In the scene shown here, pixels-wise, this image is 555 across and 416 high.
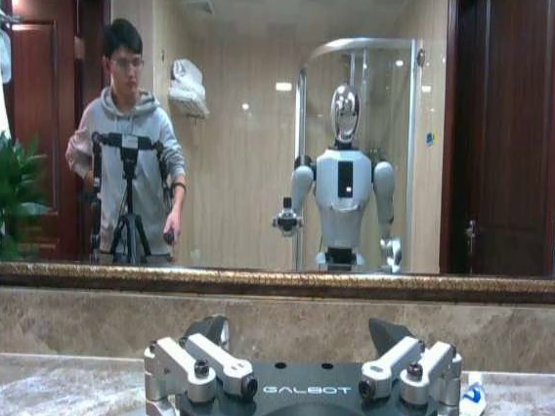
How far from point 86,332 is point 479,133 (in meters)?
0.908

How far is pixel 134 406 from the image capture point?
0.317 m

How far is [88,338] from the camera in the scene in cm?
39.2

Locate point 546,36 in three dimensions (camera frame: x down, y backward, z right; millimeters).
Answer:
(-255, -628, 534)

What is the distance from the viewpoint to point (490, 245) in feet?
2.527

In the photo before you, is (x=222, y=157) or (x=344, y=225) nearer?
(x=344, y=225)

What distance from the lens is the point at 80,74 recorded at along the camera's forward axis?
1.934 m

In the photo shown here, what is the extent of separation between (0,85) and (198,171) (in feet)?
2.349

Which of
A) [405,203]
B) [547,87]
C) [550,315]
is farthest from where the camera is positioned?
[405,203]

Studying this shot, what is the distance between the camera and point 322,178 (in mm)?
766

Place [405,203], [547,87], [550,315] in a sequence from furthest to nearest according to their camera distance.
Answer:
1. [405,203]
2. [547,87]
3. [550,315]

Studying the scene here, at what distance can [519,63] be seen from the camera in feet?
2.307

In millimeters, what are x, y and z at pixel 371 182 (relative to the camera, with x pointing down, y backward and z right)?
(-47, -776, 232)

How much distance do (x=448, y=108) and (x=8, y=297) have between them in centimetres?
97.8

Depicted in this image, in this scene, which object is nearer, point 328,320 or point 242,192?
point 328,320

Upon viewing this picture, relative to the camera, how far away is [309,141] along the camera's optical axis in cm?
132.5

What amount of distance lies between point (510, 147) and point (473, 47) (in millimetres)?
290

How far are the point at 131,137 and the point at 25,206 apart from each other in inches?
10.75

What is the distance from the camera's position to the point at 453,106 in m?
0.844

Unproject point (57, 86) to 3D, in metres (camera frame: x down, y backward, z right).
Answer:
(-0.545, -1.918, -1.317)

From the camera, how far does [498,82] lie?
2.521ft

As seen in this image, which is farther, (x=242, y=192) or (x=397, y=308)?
(x=242, y=192)

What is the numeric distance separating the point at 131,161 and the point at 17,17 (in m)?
1.883
